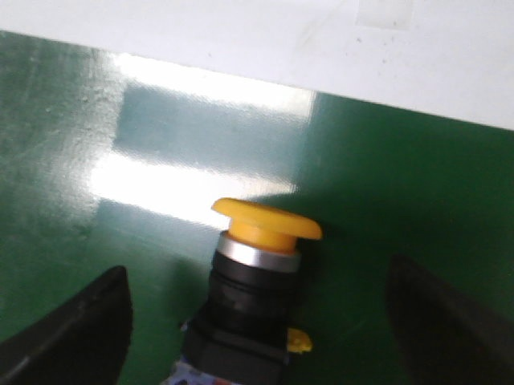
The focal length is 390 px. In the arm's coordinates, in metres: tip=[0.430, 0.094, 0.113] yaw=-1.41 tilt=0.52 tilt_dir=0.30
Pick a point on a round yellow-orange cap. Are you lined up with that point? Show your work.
Round yellow-orange cap: at (267, 228)
Spot straight below the gripper: (262, 290)
Gap right in the picture ~ 0.002 m
Gap up in the picture ~ 0.018 m
Picture right, in the arm's axes = (cos(yaw), sin(yaw)) = (cos(-1.41), sin(-1.41)) = (0.160, -0.987)
Picture up, in the arm's axes = (-sin(yaw), cos(yaw)) = (0.987, 0.160)
Move = gap right * picture right + gap up * picture up = 0.002 * (0.160, -0.987) + 0.018 * (0.987, 0.160) = (0.018, 0.001) m
Target = tip + move = (0.430, 0.094) + (0.018, 0.001) = (0.448, 0.095) m
Distance to move = sqrt(0.018**2 + 0.001**2) = 0.018 m
Lined up (within 0.02 m)? 0.018 < 0.02, so yes
